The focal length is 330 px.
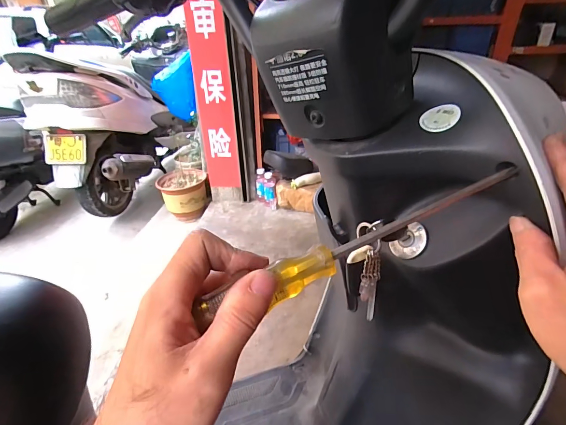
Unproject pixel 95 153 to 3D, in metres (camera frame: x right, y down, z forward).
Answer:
(-1.125, -0.355, 2.000)

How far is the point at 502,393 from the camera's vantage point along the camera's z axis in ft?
1.210

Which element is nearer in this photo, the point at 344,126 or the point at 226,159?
the point at 344,126

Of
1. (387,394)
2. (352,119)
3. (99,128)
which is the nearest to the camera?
(352,119)

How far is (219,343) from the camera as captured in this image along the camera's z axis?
0.165m

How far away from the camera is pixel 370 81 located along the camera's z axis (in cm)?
24.9

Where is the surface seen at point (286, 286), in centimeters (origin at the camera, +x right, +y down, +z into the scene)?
(0.2, 4.4, 19.8)

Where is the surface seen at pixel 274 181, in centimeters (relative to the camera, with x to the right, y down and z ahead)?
(-4.9, -18.2, 195.3)

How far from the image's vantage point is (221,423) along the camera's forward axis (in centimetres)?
61.6

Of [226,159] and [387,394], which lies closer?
[387,394]

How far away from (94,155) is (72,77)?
0.440 meters

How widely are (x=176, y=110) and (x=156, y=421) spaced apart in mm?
2317

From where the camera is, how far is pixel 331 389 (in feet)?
1.864

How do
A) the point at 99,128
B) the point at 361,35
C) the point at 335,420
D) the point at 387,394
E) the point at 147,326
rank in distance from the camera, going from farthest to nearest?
the point at 99,128 > the point at 335,420 > the point at 387,394 > the point at 361,35 > the point at 147,326

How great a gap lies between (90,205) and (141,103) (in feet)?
2.476

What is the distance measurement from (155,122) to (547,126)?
8.466 ft

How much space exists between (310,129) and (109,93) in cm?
207.6

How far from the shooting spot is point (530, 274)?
0.212 m

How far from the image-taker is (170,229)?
209.8cm

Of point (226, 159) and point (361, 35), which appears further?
point (226, 159)

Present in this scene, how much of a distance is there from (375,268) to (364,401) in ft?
1.059

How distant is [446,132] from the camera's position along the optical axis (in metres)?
0.254

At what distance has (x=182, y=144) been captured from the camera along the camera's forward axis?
2569 mm
